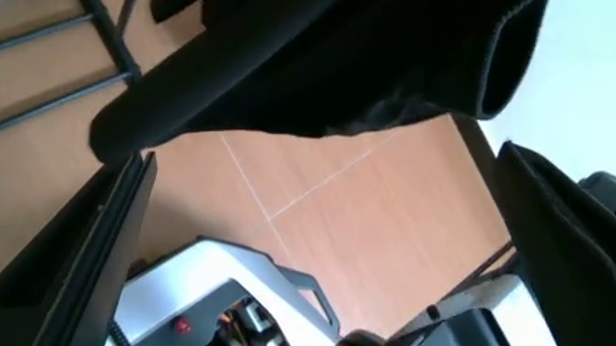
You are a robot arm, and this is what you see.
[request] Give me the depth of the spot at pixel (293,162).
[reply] It's about 140.5 cm away.
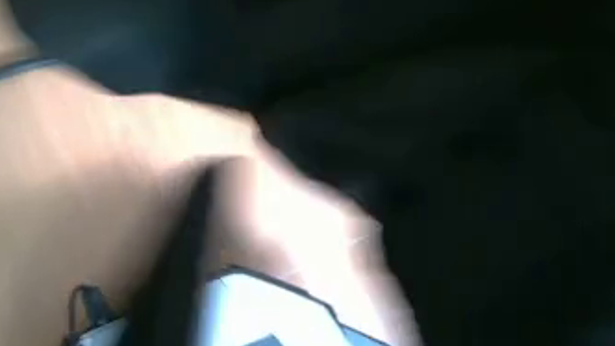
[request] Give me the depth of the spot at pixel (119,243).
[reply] It's about 103.0 cm away.
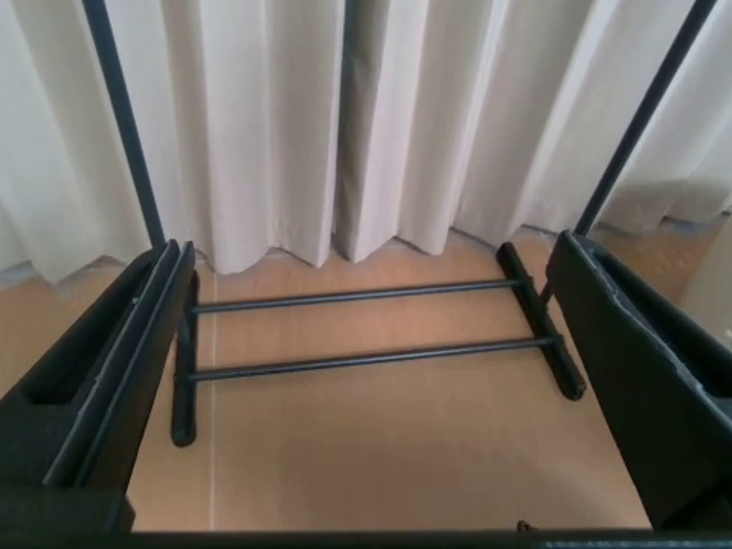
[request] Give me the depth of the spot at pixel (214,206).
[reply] It's about 97.0 cm away.
